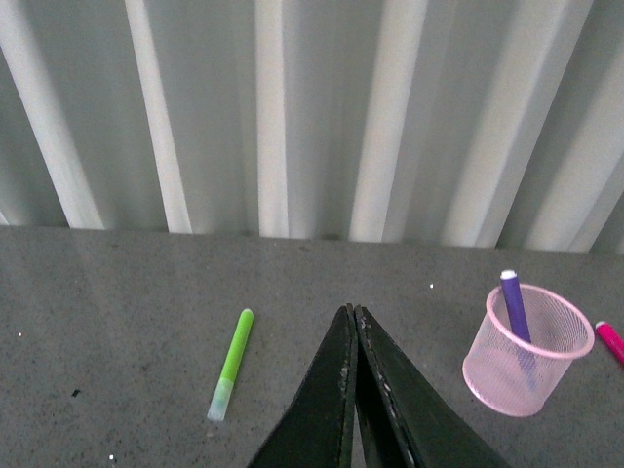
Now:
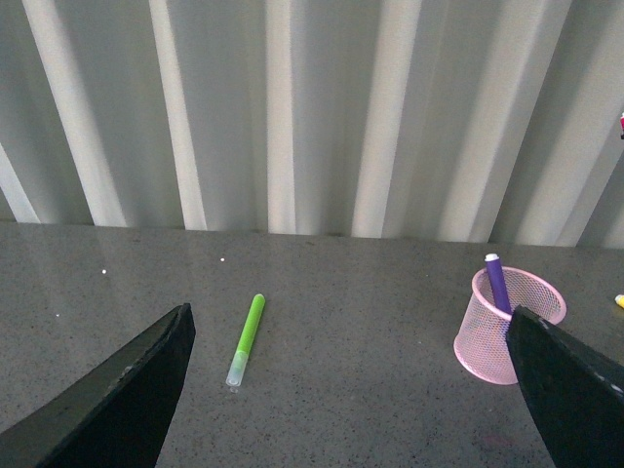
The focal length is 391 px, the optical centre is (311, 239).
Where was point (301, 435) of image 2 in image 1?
out of view
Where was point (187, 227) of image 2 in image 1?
[170, 230]
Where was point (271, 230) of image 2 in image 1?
[262, 233]
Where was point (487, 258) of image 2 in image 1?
[504, 276]
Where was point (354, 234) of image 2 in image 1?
[352, 238]
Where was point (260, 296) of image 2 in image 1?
[248, 312]
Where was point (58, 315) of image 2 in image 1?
[20, 334]
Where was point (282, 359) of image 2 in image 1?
[271, 387]
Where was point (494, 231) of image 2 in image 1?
[503, 234]
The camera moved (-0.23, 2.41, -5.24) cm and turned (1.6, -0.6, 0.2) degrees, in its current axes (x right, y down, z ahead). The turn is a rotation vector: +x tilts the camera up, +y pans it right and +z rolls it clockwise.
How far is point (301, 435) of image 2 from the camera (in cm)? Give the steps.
Match in image 1: out of view, so can't triangulate
Depth by eye ~ 35.9 cm
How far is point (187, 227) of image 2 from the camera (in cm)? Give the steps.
Match in image 1: (170, 230)
Lens distortion: small
Corrected for the turn = (170, 230) rotated by (-1.6, 0.6, -0.2) degrees = (175, 241)
Parallax in y = 241 - 227 = 14 px
Pixels from centre = 241 - 239 = 2 px
Depth = (focal length * move down - pixels from centre * move ahead) / parallax = (391 * 2.41 - 2 * (-5.24)) / 14 = (942.31 - (-10.48)) / 14 = 952.79 / 14 = 68.1 cm
